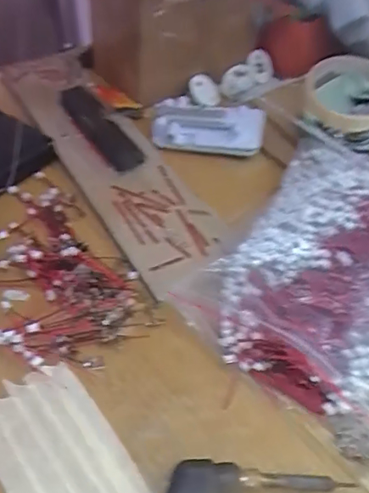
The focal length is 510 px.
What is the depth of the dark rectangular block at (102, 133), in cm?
52.4
